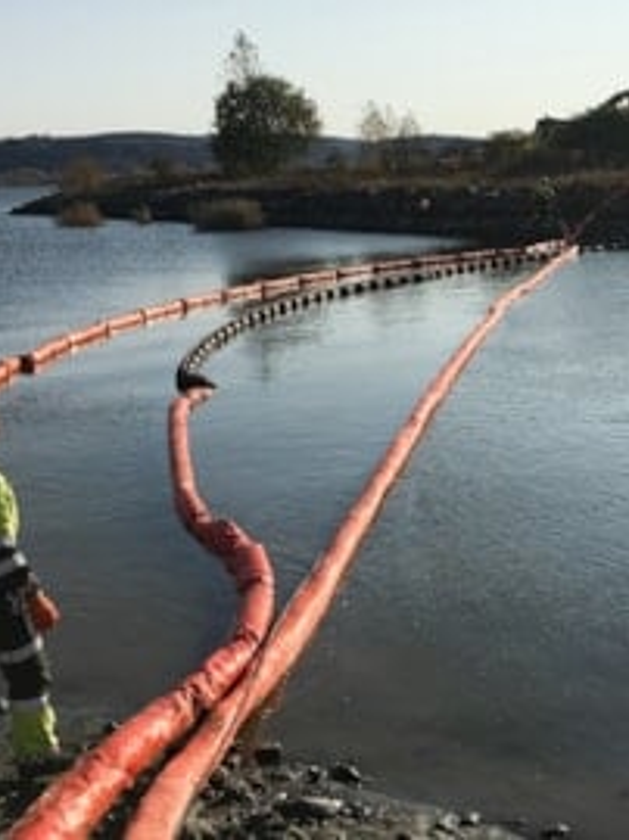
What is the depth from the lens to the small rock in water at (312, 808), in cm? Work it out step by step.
Edges: (278, 807), (344, 807)
True span across the line of sight: about 36.1 cm
Span in pixels = 344 - 278 = 66 px
Focal length: about 1450 px
Depth = focal length * true span / span in pixels = 1450 * 36.1 / 66 = 793.1 cm
